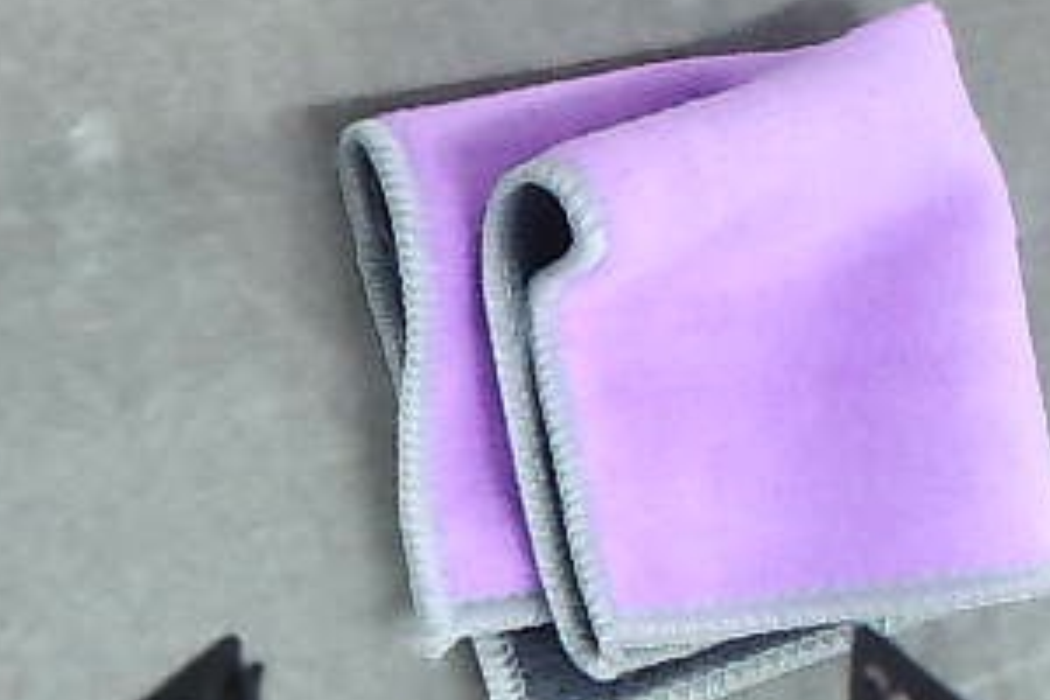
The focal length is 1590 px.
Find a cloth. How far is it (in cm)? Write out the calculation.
Position in the image: (701, 299)
Edge pixels: (643, 68), (766, 672)
Apparent size = sqrt((766 - 643)^2 + (672 - 68)^2) = 616 px
Actual size: about 12.1 cm
Distance = focal length * actual size / apparent size = 1590 * 12.1 / 616 = 31.2 cm
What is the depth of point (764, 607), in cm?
30.6
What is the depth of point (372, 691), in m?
0.29
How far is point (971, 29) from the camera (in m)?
0.36
